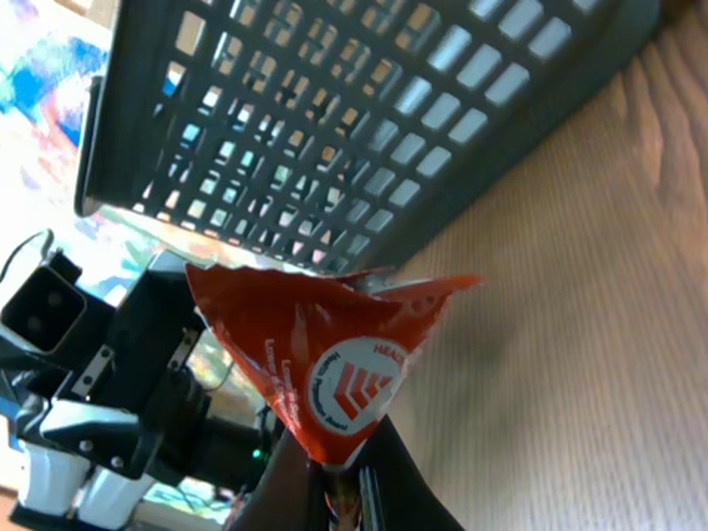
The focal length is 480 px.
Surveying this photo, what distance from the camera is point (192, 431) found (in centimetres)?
43.6

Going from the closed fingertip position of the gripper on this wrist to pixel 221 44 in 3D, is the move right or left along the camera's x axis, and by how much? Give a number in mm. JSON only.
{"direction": "left", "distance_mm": 75}

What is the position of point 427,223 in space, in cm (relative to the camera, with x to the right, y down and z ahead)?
(5.9, -3.4, 39.5)

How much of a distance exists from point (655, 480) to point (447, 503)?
11.3cm

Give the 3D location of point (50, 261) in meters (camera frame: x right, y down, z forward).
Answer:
(-0.193, -0.002, 0.293)

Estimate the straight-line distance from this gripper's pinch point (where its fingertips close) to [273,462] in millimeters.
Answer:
27

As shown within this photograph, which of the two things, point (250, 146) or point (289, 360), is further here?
point (250, 146)

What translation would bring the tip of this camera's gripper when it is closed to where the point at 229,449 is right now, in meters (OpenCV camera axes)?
(-0.114, 0.141, 0.357)

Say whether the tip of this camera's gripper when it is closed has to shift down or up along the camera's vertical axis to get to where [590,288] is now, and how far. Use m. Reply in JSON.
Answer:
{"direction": "up", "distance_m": 0.023}

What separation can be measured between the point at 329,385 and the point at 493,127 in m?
0.282

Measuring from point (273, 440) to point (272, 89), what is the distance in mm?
341

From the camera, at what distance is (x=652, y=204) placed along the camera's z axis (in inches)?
9.06

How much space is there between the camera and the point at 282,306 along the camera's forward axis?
0.085 meters

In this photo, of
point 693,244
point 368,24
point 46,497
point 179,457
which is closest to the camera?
point 693,244

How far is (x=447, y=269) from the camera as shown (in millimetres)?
369

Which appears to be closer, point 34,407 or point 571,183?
point 571,183

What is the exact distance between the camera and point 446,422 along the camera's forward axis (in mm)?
289

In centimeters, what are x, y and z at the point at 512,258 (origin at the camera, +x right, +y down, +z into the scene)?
(9.9, -0.4, 30.5)

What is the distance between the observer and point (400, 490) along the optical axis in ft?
0.202

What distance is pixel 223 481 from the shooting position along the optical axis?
0.442m

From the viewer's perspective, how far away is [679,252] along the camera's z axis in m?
0.207

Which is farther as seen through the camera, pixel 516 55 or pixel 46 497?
pixel 46 497

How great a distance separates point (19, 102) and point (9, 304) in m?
0.867

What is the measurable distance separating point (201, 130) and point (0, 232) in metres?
1.144

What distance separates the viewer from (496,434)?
0.251m

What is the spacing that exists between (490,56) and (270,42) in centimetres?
12.8

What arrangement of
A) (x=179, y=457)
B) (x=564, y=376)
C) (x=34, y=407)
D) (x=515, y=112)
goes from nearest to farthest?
(x=564, y=376)
(x=515, y=112)
(x=34, y=407)
(x=179, y=457)
